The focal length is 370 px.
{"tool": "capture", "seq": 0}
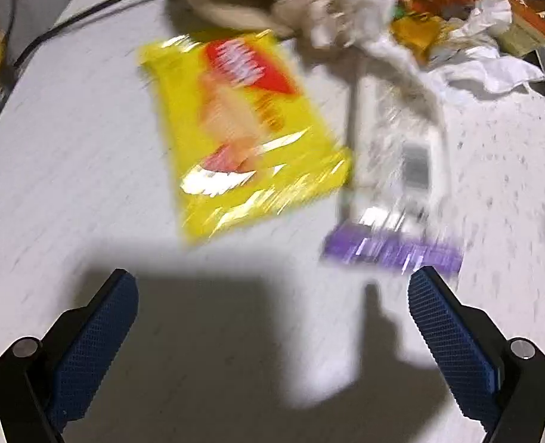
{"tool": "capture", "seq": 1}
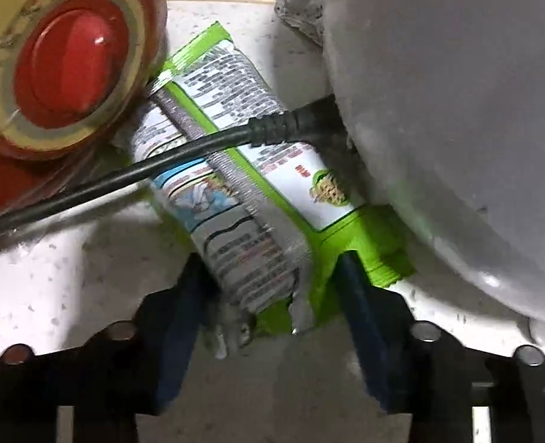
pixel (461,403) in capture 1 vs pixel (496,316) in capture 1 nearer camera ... Pixel (461,403) in capture 1
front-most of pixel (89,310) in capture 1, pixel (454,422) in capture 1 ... Pixel (454,422) in capture 1
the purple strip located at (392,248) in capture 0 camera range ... 14.2 centimetres
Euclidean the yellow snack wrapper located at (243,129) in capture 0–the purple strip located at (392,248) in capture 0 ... 8.1 centimetres
